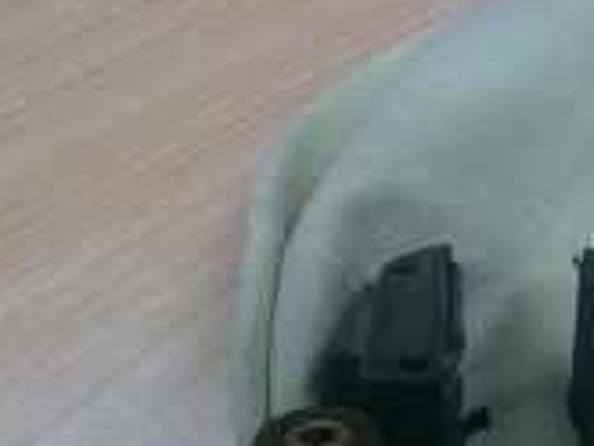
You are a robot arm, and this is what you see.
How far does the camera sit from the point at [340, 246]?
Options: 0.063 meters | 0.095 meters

0.095 meters

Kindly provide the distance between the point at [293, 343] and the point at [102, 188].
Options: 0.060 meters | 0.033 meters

0.060 meters

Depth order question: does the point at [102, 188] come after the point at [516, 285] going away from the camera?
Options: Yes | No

Yes

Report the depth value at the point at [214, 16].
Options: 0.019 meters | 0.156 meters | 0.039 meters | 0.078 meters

0.156 meters

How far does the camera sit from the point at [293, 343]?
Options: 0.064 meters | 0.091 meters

0.091 meters

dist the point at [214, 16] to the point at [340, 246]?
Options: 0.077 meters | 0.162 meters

0.077 meters

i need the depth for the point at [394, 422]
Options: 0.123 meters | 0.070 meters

0.070 meters

